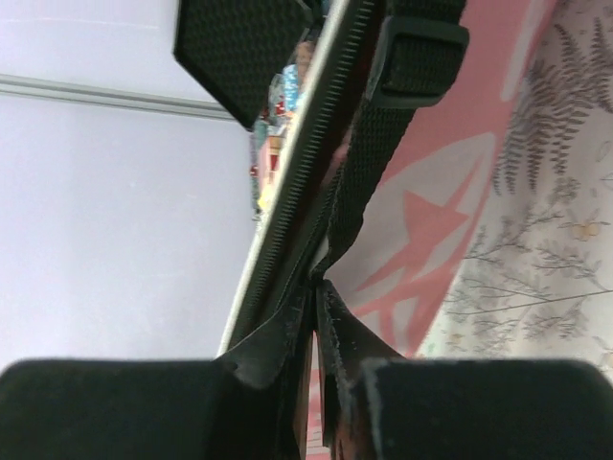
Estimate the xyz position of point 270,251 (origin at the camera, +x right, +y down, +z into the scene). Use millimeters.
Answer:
(-11, 7, 125)

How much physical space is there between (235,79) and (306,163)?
67.9 cm

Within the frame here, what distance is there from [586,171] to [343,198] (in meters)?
0.204

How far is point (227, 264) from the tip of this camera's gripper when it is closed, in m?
0.833

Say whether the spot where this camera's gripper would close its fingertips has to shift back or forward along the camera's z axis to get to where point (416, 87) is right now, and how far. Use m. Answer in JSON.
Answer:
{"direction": "back", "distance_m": 0.042}

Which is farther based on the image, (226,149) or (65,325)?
(226,149)

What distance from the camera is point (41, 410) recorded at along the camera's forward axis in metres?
0.032

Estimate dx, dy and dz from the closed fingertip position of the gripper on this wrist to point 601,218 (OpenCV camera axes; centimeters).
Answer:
(17.0, -2.7, 8.7)

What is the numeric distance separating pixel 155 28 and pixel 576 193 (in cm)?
73.7

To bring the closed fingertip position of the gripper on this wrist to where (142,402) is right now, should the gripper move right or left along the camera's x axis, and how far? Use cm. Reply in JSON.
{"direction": "left", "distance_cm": 1.6}

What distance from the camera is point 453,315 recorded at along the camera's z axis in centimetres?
35.1

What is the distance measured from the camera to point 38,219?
2.743ft

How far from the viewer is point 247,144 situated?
1039 millimetres

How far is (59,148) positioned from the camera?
0.877 metres

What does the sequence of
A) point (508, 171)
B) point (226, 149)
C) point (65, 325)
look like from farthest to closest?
point (226, 149) → point (65, 325) → point (508, 171)

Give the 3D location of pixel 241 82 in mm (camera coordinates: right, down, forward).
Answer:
(-113, -258, 732)

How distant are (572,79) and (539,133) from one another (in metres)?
0.038

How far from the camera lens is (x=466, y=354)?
335mm

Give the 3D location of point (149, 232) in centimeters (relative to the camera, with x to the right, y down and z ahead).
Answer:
(-34.1, 0.5, 91.1)

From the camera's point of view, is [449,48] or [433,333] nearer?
[449,48]

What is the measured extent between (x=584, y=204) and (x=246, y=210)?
0.820m

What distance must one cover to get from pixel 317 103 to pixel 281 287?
0.060m

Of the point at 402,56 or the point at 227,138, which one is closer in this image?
the point at 402,56

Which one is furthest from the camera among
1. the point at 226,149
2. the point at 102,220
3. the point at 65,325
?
the point at 226,149

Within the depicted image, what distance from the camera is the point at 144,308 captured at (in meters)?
0.876

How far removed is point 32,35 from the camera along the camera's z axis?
744mm

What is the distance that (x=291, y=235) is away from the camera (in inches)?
4.87
